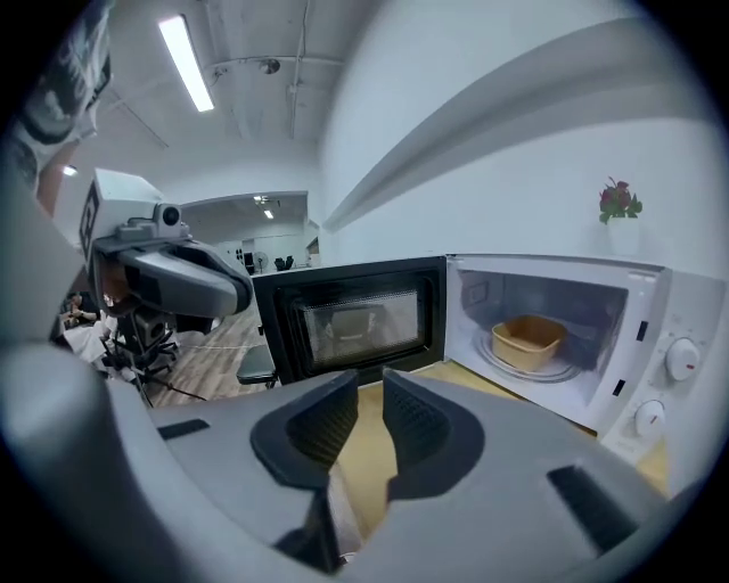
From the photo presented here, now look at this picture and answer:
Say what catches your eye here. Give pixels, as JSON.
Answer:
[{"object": "tan food container", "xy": [530, 338]}]

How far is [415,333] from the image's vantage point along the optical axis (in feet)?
1.146

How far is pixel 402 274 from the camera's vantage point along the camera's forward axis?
0.301m

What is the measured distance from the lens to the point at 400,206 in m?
0.982

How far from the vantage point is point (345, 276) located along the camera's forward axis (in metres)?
0.274

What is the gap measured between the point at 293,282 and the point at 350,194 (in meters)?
1.334

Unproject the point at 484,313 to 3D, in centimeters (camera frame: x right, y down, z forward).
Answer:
(33.4, 7.4, 42.9)

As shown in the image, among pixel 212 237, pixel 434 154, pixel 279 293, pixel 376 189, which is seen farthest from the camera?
pixel 212 237

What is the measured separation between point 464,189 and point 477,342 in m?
0.570

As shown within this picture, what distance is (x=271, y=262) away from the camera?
453.6 centimetres

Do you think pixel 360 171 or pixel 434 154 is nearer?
pixel 434 154

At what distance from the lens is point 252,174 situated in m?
2.241

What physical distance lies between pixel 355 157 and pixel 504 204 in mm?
1076

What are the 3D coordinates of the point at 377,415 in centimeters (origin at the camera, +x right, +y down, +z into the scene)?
(1.9, 22.2, 25.9)

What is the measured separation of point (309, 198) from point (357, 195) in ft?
5.624

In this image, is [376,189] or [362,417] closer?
[362,417]

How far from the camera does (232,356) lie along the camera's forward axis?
1.627 metres

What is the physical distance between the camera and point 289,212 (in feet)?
14.585
